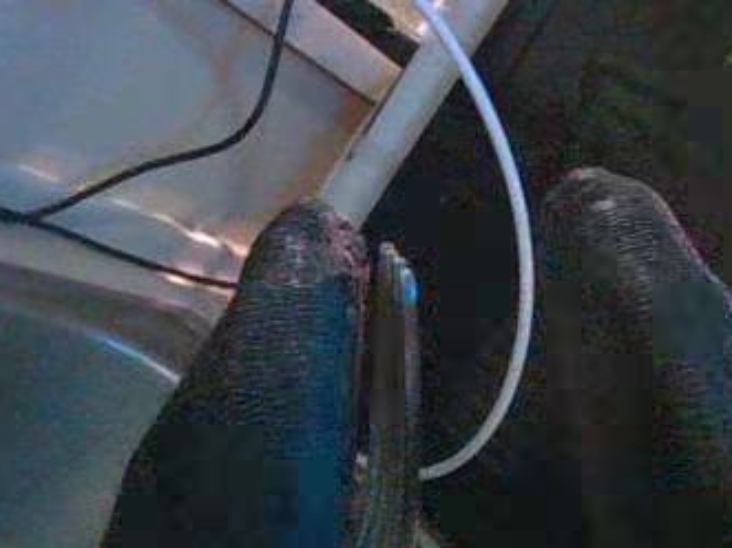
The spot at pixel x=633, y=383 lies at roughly 7.2 cm from the camera.
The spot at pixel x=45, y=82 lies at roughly 51.2 cm from the camera.
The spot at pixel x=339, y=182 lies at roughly 61.7 cm from the camera.
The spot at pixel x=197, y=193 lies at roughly 64.5 cm from the camera.
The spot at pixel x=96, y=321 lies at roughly 50.6 cm from the camera.
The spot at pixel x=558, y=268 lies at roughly 8.9 cm from the camera.
